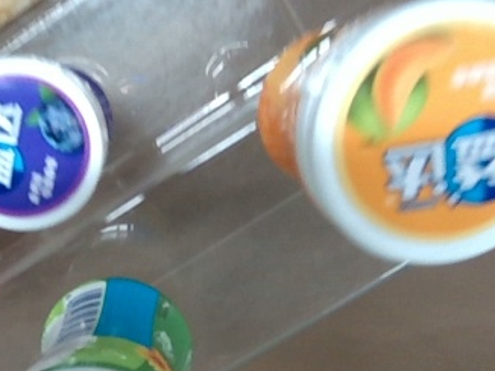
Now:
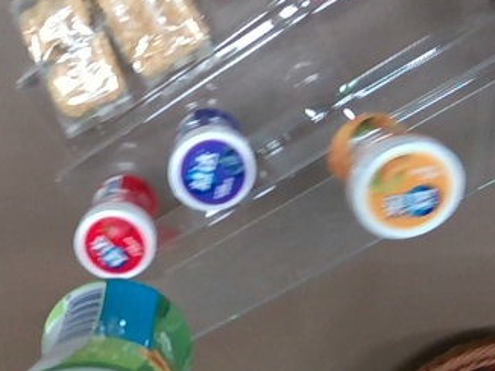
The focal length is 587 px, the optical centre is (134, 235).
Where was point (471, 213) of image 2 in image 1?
[489, 261]
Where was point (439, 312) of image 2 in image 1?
out of view
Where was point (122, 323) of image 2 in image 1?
moved
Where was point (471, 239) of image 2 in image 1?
[490, 301]
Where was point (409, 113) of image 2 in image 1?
hidden
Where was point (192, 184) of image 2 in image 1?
out of view
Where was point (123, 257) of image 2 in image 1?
out of view
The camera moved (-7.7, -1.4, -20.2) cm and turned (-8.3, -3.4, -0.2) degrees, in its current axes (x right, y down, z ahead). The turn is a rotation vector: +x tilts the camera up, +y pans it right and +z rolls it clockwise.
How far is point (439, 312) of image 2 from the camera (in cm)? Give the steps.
Same point in image 1: out of view, so can't triangulate
Depth ≈ 59.3 cm
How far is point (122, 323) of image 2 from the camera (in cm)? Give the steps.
Same point in image 1: it moved, so can't triangulate
Depth ≈ 17.0 cm
